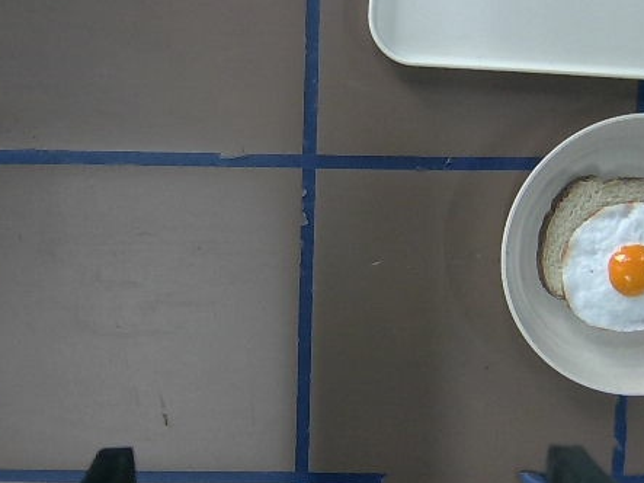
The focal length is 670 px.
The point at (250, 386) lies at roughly 20 inches from the camera.
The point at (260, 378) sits 20 inches from the camera.
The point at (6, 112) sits 19 inches from the camera.
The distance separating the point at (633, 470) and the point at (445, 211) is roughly 10 inches.
